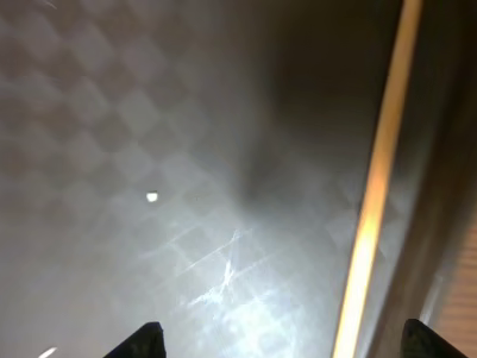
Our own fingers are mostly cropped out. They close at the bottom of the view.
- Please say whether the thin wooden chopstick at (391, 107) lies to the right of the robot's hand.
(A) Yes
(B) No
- A
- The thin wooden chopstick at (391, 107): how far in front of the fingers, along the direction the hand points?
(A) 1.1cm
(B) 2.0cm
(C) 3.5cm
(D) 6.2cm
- D
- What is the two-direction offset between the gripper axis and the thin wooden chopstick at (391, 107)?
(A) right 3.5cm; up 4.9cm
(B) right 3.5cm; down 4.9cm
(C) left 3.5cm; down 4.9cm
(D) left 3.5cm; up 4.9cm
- A
